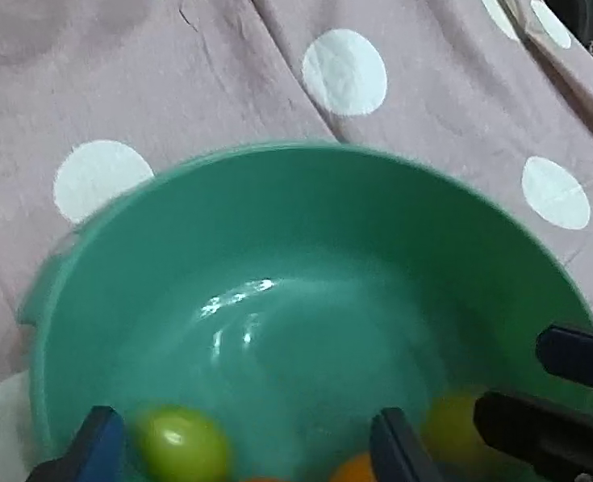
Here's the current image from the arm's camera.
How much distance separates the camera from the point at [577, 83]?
Maybe 39.4 cm.
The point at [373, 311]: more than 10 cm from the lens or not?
Yes
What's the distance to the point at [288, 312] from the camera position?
Looks like 24.7 cm.
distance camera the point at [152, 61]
The point at [152, 61] sits about 33.7 cm away.
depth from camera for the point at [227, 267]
Close to 23.8 cm.
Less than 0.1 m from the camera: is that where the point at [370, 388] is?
No
